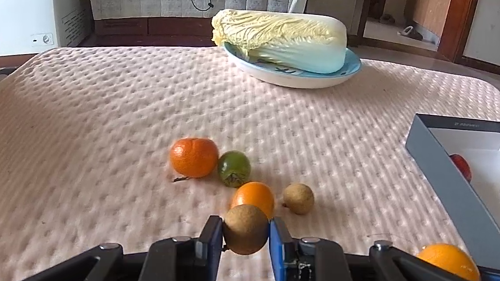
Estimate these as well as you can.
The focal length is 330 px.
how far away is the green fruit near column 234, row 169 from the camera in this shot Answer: Roughly 0.256m.
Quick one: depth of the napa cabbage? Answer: Roughly 0.424m.
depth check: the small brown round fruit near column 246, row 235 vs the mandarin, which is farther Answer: The mandarin.
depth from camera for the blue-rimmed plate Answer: Roughly 0.395m.
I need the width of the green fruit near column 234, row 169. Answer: Roughly 0.027m.
